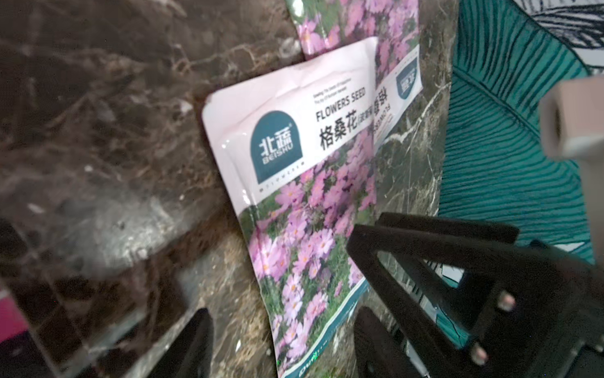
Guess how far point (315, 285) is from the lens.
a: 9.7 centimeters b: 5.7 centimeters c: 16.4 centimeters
c
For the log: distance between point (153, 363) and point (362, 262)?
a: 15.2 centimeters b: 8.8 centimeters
b
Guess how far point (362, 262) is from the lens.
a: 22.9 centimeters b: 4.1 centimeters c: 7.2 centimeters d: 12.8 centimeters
d
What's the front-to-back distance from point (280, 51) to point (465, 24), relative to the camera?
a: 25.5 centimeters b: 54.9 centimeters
a
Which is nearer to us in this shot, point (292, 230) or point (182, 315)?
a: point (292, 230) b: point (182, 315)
b
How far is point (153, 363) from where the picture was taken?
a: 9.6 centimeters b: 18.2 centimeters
a
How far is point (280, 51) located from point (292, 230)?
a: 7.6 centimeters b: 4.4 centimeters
a
